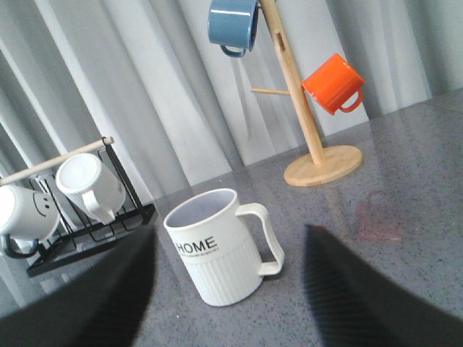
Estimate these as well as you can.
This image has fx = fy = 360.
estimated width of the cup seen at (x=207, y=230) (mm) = 97
